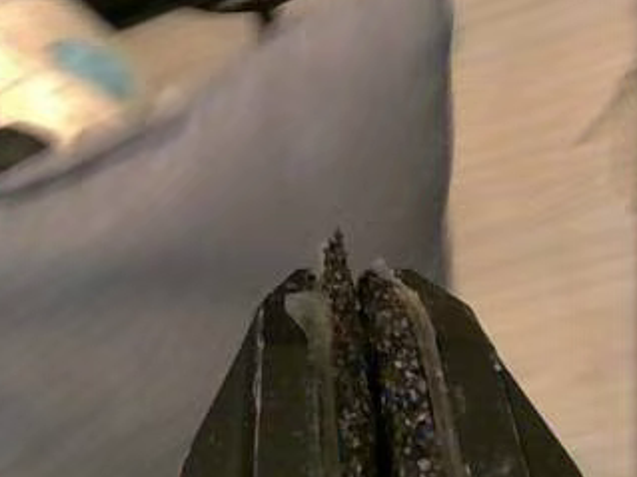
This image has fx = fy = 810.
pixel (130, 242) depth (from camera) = 20.5 centimeters
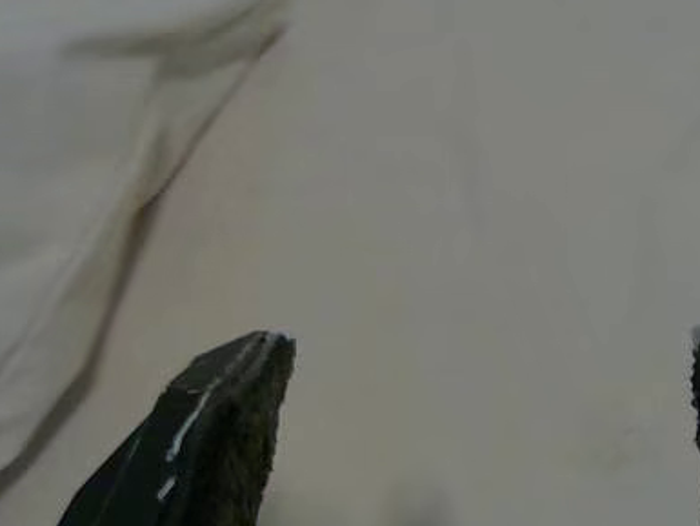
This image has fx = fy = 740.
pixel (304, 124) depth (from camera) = 44.8 centimeters
